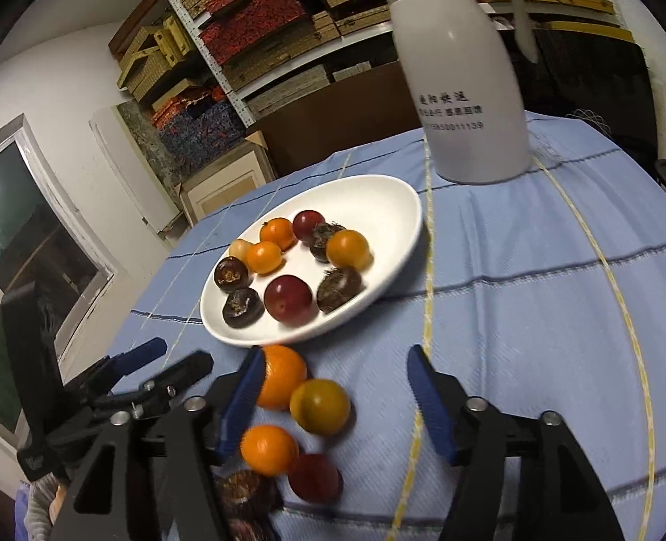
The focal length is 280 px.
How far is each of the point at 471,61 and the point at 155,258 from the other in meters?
1.553

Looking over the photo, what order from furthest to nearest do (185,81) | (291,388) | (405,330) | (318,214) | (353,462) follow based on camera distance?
(185,81)
(318,214)
(405,330)
(291,388)
(353,462)

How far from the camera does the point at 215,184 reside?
1.268 m

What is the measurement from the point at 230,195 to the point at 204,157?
33.7 cm

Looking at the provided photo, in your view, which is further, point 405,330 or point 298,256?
point 298,256

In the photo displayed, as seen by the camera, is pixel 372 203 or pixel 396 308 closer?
pixel 396 308

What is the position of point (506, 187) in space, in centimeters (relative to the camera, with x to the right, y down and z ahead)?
(19.3, -9.5, 25.4)

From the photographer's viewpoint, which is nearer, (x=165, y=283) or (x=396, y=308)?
(x=396, y=308)

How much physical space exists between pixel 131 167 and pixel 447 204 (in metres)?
1.578

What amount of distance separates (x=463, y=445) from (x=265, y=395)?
135 millimetres

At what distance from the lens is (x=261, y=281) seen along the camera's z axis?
12.24 inches

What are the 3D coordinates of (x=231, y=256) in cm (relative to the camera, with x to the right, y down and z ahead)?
(-12.0, -1.7, 30.8)

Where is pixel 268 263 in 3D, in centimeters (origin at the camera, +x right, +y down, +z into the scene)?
(-7.2, -0.8, 30.1)

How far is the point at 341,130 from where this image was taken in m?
1.023

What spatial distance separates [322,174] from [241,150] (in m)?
0.833

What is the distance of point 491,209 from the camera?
0.240 meters

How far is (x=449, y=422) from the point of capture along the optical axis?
68 mm

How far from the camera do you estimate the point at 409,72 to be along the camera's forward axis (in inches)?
9.62

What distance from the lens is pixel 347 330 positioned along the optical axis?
0.214 m

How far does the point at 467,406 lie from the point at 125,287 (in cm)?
151.8

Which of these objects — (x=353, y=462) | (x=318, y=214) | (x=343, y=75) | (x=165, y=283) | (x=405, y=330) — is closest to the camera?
(x=353, y=462)

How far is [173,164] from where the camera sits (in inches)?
54.42

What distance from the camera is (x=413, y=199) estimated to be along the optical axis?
0.805ft
